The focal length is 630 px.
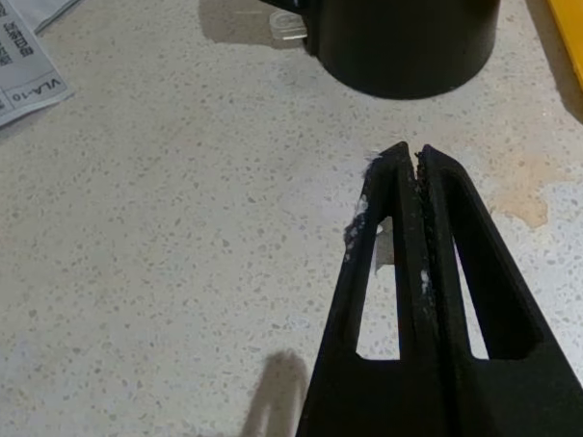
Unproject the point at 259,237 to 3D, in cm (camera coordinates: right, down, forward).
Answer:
(-1.8, 1.1, 37.4)

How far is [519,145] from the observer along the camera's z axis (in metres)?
0.387

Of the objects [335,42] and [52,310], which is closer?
[52,310]

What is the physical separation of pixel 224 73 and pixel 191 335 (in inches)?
7.39

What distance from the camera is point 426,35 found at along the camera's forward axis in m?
0.366

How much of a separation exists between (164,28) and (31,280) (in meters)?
0.206

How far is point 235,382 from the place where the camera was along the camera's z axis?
0.334m

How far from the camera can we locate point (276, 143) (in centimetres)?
40.5

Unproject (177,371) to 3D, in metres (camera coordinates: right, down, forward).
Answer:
(-0.059, 0.080, 0.340)

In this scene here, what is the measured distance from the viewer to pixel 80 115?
0.431 m

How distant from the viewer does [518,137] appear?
389 mm

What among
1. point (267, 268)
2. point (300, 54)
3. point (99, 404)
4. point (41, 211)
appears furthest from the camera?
point (300, 54)

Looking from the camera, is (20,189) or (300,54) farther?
(300,54)

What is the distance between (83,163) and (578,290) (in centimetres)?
31.2

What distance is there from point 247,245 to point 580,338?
19.3cm

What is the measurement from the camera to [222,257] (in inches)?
14.56

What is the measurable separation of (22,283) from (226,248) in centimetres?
11.7

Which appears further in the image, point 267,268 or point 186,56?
point 186,56

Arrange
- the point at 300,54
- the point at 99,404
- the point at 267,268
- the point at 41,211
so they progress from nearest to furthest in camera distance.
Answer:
the point at 99,404, the point at 267,268, the point at 41,211, the point at 300,54

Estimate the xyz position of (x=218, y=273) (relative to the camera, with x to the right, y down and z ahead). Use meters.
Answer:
(-0.041, 0.031, 0.365)

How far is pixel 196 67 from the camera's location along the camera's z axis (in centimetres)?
44.3

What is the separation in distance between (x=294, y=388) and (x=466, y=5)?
0.240m

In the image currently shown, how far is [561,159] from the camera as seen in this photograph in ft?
1.241
